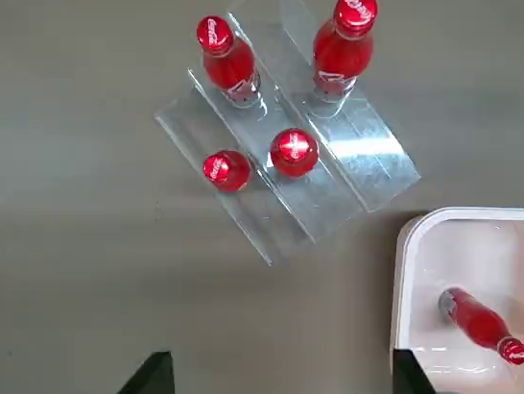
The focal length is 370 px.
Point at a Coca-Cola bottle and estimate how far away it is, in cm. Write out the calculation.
Position in the image: (482, 325)
Opposite edges: (471, 340), (497, 313)
Apparent size = √((497 - 471)² + (340 - 313)²) = 37 px
Physical size ≈ 5.2 cm
Depth = focal length × physical size / apparent size = 370 × 5.2 / 37 = 52.0 cm
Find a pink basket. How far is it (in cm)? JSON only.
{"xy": [410, 279], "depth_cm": 46.3}
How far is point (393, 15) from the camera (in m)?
0.551
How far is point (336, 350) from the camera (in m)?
0.619
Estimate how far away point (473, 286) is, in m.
0.605
